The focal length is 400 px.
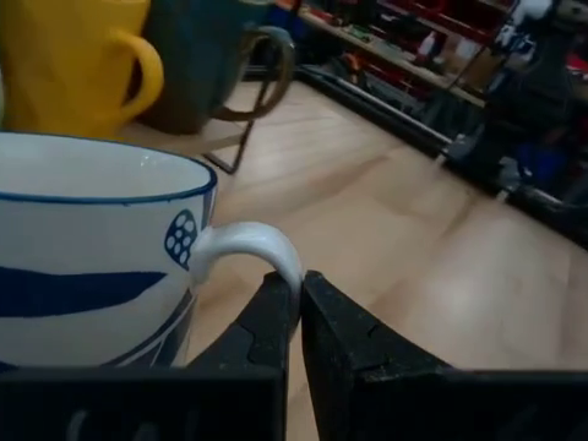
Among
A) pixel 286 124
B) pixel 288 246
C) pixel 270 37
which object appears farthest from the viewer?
pixel 286 124

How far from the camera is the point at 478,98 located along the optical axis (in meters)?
2.79

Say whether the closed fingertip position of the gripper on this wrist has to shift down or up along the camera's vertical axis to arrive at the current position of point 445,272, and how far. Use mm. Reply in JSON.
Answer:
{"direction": "down", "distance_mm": 31}

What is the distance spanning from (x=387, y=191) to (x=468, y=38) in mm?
3023

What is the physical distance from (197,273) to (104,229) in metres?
0.03

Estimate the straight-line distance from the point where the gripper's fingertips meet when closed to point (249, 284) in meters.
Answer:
0.18

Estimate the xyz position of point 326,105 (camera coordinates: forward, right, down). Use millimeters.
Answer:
(712, 56, -203)

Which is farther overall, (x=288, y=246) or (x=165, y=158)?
(x=165, y=158)

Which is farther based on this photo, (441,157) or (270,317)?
(441,157)

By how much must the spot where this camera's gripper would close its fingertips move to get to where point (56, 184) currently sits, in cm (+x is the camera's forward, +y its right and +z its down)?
(1.5, -7.9, -3.2)

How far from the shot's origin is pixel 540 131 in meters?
0.61

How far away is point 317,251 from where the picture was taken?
0.34m

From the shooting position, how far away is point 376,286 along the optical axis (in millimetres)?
340

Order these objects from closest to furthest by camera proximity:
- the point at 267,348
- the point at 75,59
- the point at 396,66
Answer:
the point at 267,348
the point at 75,59
the point at 396,66

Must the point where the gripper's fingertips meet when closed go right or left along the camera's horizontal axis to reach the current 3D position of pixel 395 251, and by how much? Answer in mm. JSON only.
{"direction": "right", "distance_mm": 97}

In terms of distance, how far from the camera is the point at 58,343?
0.256 feet

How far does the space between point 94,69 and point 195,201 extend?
168mm

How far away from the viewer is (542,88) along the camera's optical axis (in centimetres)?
58.2

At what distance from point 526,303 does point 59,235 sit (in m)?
0.45

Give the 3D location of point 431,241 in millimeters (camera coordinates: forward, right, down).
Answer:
(444, 149, 24)

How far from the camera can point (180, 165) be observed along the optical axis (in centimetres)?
13.2

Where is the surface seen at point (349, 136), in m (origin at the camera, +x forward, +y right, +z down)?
(0.624, 0.085, -0.129)

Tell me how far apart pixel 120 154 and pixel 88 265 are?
0.235 ft

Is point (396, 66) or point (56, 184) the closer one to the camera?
point (56, 184)

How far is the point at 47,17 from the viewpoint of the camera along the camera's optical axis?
18.4 cm

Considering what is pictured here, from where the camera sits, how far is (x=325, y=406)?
7.8cm

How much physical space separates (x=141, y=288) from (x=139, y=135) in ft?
0.79
